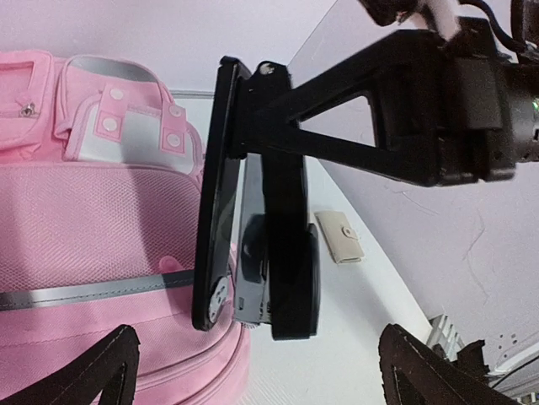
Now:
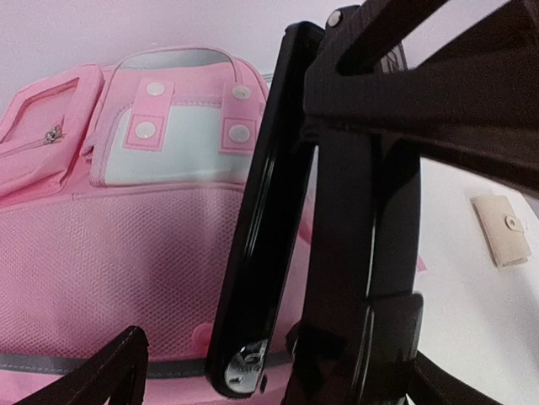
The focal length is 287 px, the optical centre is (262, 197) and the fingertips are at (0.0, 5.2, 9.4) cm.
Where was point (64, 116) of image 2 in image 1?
[30, 95]
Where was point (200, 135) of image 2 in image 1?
[147, 136]
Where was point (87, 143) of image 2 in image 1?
[63, 124]
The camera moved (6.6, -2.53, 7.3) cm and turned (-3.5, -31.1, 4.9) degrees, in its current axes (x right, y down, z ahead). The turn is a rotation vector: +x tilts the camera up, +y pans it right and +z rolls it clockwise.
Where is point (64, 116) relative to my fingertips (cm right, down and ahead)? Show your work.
Same point in image 1: (30, 95)
Lens distortion: too large to triangulate
Depth ≈ 17.7 cm
Right of the camera ≈ -15.1 cm
Down from the camera ≈ -6.1 cm
Offset = (right, down, depth) - fingertips = (-15.1, -6.1, 17.7) - (0.0, 5.2, 9.4) = (-15.1, -11.3, 8.3) cm
Would closing now pinch that exact spot? no
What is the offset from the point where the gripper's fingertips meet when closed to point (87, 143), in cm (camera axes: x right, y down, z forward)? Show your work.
Same point in image 1: (63, 124)
Lens distortion: too large to triangulate
Depth ≈ 15.4 cm
Right of the camera ≈ -10.9 cm
Down from the camera ≈ -3.4 cm
Offset = (right, down, depth) - fingertips = (-10.9, -3.4, 15.4) - (0.0, 5.2, 9.4) = (-10.9, -8.6, 6.0) cm
Would closing now pinch that exact spot? no
